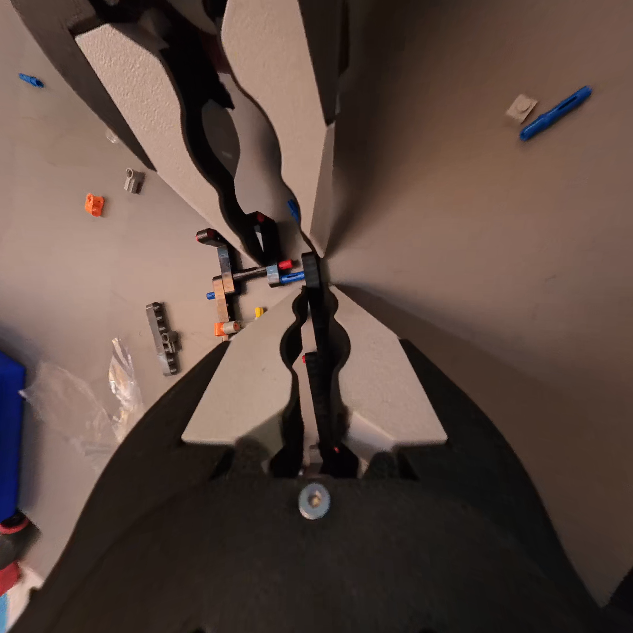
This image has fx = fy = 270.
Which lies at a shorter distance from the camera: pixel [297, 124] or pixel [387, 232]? Looks like pixel [297, 124].
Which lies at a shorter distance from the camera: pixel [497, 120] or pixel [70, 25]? Looks like pixel [70, 25].
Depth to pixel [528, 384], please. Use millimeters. Roughly 124 mm.
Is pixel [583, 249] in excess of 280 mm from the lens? no
